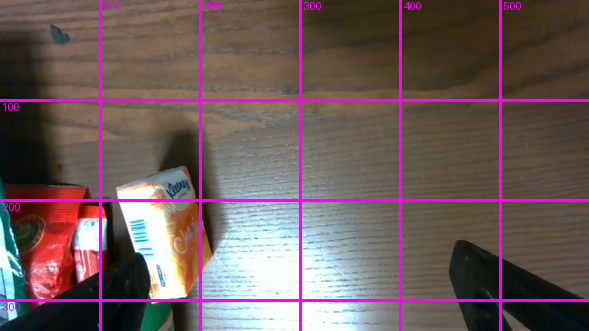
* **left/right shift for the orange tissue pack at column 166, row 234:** Left by 7 cm
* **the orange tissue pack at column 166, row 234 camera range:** 17 cm
